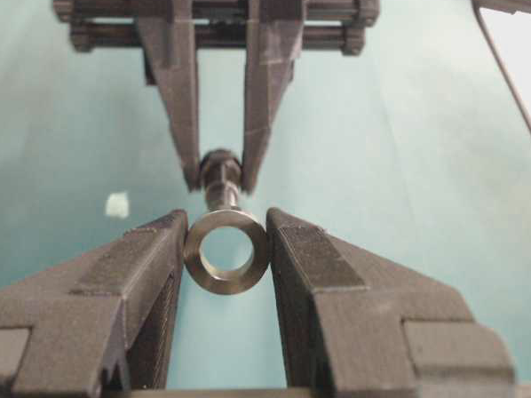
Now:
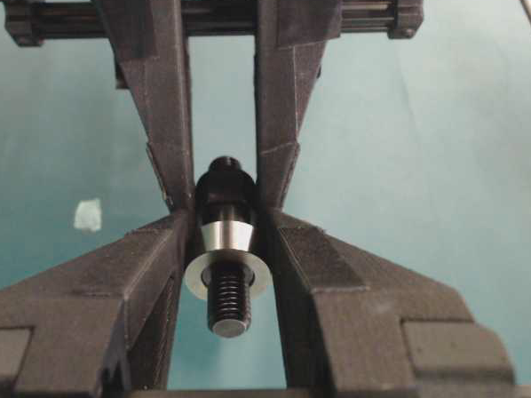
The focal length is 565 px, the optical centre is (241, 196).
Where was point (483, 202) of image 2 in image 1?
[437, 208]
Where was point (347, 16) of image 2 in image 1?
[310, 39]
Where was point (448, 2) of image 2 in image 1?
[410, 47]
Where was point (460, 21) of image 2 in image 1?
[420, 63]
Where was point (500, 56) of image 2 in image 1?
[454, 91]
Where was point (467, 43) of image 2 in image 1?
[426, 80]
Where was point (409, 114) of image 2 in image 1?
[375, 136]
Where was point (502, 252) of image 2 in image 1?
[453, 249]
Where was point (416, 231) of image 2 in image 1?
[380, 230]
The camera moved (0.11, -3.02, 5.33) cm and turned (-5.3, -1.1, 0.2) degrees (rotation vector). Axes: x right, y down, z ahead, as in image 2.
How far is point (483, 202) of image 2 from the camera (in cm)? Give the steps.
Same point in image 1: (437, 208)
Lens distortion: small
Without the rotation = (437, 208) rotated by (5.3, 1.1, -0.2) degrees = (450, 155)
Shift in y = 155 - 202 = -47 px
Pixels from centre = 155 - 196 = -41 px
Depth = (focal length · move down - pixels from centre · move ahead) / shift = (565 · (-3.02) - (-41) · 5.33) / (-47) = (-1706.3 - (-218.53)) / (-47) = -1487.77 / (-47) = 31.7 cm
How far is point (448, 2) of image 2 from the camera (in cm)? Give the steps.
Same point in image 1: (410, 47)
Lens distortion: small
Without the rotation = (410, 47) rotated by (5.3, 1.1, -0.2) degrees = (426, -12)
Shift in x = 426 - 448 = -22 px
Pixels from centre = 426 - 241 = 185 px
Depth = (focal length · move right - pixels from centre · move ahead) / shift = (565 · 0.11 - 185 · 5.33) / (-22) = (62.15 - 986.05) / (-22) = -923.9 / (-22) = 42.0 cm
